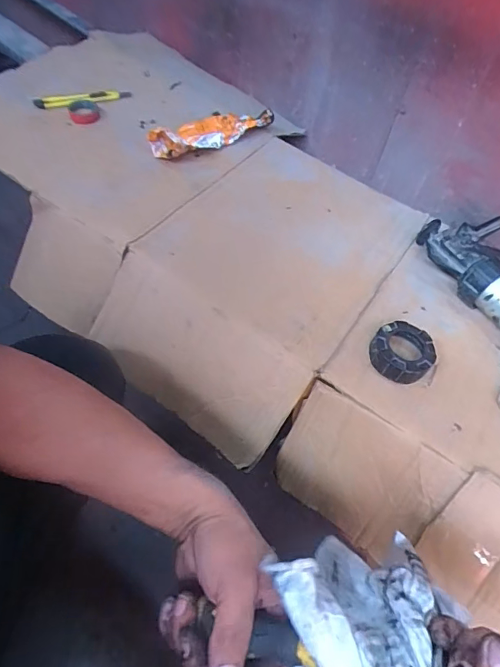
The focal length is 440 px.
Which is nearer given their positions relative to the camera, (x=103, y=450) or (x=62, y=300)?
(x=103, y=450)

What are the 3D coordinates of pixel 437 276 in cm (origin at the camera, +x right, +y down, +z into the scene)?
(24.4, -7.5, 57.3)

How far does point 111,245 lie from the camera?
1.748ft

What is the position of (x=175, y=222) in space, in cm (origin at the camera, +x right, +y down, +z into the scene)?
(-9.4, -14.1, 56.0)

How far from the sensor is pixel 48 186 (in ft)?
1.90

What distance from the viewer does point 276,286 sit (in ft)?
1.71

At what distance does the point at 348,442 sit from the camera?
1.550 ft

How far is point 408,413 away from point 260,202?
1.097ft

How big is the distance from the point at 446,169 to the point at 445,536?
54.7cm

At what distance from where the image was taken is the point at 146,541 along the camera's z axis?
26.42 inches

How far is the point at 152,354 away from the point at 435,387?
1.055ft

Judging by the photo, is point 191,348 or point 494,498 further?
point 191,348

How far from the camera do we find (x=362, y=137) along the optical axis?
2.494 ft

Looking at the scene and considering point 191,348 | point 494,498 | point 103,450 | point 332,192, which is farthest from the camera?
point 332,192

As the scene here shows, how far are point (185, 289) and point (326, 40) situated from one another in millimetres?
465

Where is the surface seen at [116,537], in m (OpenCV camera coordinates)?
(-0.201, 0.308, 0.664)

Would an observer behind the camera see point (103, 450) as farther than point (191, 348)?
No

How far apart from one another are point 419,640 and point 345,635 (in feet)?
0.14

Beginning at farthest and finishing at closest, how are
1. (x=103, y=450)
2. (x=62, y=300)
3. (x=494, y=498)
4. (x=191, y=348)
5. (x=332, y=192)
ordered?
(x=332, y=192)
(x=62, y=300)
(x=191, y=348)
(x=494, y=498)
(x=103, y=450)

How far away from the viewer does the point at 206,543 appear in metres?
0.32

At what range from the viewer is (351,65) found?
26.96 inches

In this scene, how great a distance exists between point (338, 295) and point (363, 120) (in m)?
0.39

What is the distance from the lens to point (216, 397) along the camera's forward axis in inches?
19.88
